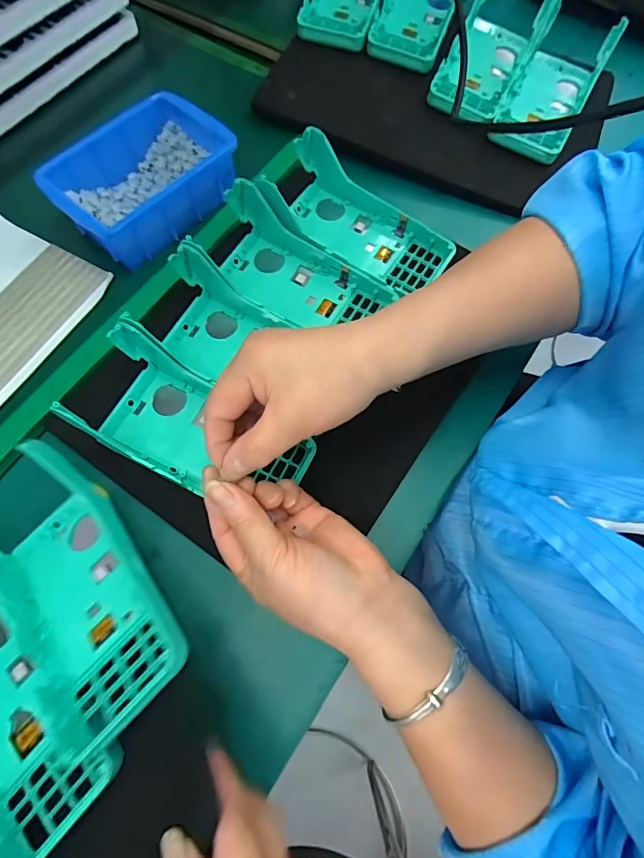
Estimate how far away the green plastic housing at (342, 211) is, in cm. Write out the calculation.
Edge pixels: (293, 141), (445, 270)
True size ~ 17.3 cm
Size in the image = sqrt((445 - 293)**2 + (270 - 141)**2) = 199 px
Focal length ~ 460 px
Depth = focal length * true size / size in the image = 460 * 17.3 / 199 = 40.0 cm
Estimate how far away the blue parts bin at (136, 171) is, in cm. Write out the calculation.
Edge pixels: (78, 229), (222, 124)
True size ~ 15.8 cm
Size in the image = sqrt((222 - 78)**2 + (229 - 124)**2) = 178 px
Depth = focal length * true size / size in the image = 460 * 15.8 / 178 = 40.8 cm
